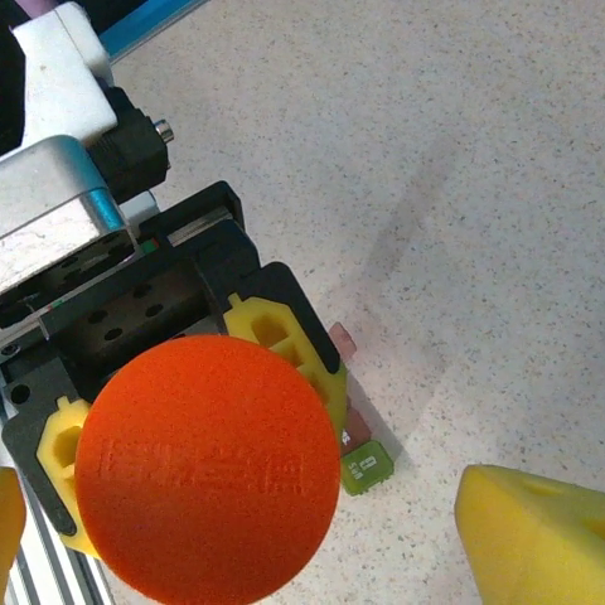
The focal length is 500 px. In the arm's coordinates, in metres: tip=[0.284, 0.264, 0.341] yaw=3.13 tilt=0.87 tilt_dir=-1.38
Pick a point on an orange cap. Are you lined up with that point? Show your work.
Orange cap: at (208, 454)
Where the gripper would land if it went straight down: (238, 490)
Error right in the picture ≈ -0.003 m
Error up in the picture ≈ 0.006 m
Picture right, in the arm's axes = (cos(yaw), sin(yaw)) = (cos(3.13), sin(3.13)) = (-1.000, 0.012)
Picture up, in the arm's axes = (-sin(yaw), cos(yaw)) = (-0.012, -1.000)
Move = error right × picture right + error up × picture up = -0.003 × (-1.000, 0.012) + 0.006 × (-0.012, -1.000) = (0.003, -0.006) m
New position = tip + move = (0.284, 0.264) + (0.003, -0.006) = (0.287, 0.258) m
Length of the move = √(0.003² + (-0.006)²) = 0.007 m
Lined up (within 0.02 m)? 0.007 < 0.02, so yes
